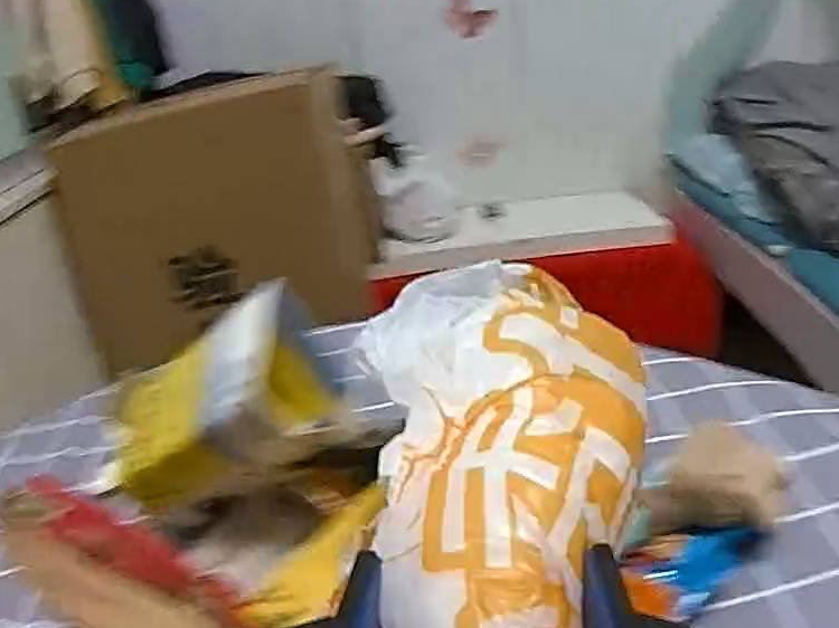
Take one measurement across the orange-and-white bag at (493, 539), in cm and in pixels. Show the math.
True size ≈ 4.6 cm
Opposite edges: (374, 542), (619, 537)
Size in the image = √((619 − 374)² + (542 − 537)²) = 245 px
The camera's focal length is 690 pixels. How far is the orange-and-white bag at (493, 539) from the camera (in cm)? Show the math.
Depth = focal length × true size / size in the image = 690 × 4.6 / 245 = 13.0 cm
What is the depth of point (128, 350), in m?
1.05
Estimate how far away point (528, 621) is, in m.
0.11
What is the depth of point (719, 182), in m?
1.51
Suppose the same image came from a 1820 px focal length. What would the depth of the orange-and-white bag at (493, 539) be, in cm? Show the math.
Depth = focal length × true size / size in the image = 1820 × 4.6 / 245 = 34.2 cm
